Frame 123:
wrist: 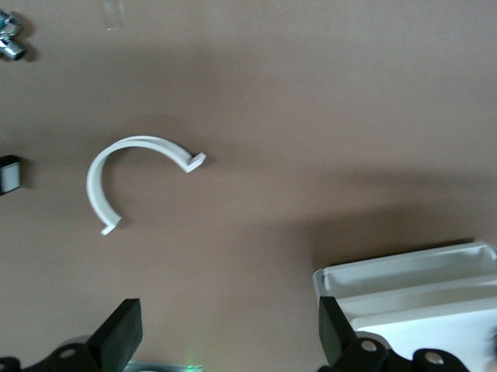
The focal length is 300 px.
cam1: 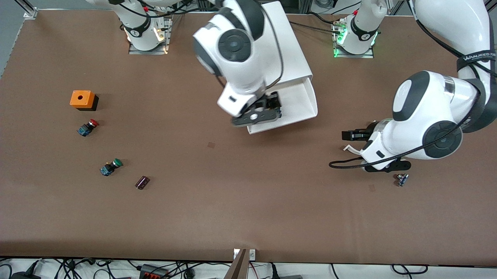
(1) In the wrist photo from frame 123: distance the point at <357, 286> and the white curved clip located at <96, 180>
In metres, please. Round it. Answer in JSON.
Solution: {"estimate_m": 0.43}
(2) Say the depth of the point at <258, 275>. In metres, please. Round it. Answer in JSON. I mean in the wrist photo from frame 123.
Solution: {"estimate_m": 0.51}
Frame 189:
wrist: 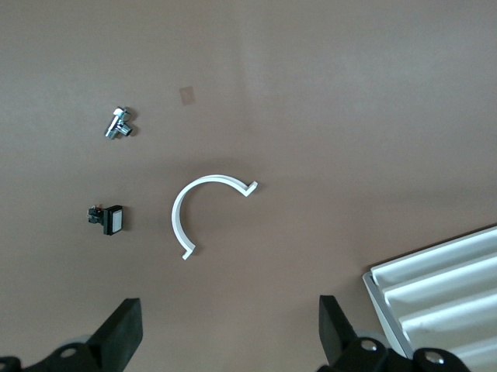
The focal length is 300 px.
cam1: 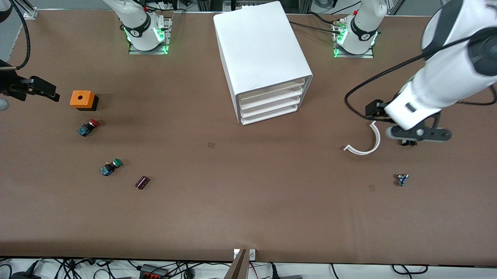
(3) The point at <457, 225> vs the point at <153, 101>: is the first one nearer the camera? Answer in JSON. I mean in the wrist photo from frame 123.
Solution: {"estimate": false}
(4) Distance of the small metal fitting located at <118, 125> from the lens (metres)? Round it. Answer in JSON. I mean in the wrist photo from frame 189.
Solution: {"estimate_m": 0.52}
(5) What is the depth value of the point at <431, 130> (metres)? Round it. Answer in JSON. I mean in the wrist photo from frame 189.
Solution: {"estimate_m": 0.50}
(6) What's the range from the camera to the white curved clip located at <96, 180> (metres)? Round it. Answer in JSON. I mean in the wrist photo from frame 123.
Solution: {"estimate_m": 0.42}
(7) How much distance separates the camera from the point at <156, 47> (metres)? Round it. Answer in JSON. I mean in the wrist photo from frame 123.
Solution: {"estimate_m": 0.35}
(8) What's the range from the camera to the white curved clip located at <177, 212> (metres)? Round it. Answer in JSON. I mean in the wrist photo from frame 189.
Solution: {"estimate_m": 0.56}
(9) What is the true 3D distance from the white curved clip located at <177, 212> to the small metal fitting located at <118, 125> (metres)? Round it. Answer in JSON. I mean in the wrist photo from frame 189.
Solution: {"estimate_m": 0.18}
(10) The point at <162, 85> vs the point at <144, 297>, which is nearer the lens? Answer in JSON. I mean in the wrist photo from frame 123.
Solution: {"estimate": "point at <162, 85>"}
